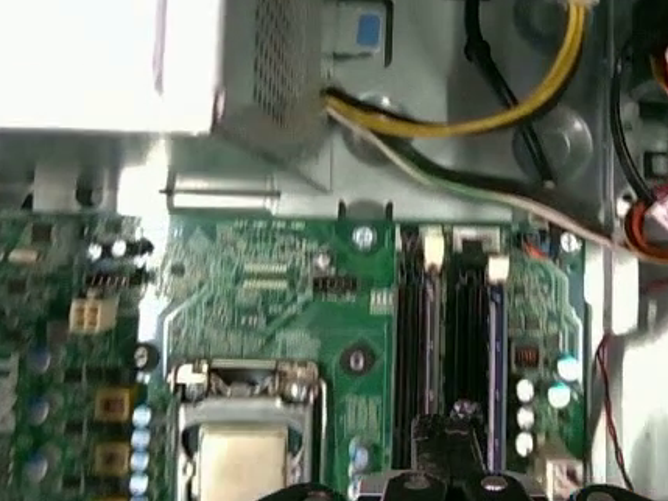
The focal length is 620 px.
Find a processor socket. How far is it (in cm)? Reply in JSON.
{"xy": [249, 416], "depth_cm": 21.0}
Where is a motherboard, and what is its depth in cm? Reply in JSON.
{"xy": [125, 377], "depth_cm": 21.4}
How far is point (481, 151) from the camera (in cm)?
23.2
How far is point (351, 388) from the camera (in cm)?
21.6
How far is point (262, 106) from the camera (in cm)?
10.4
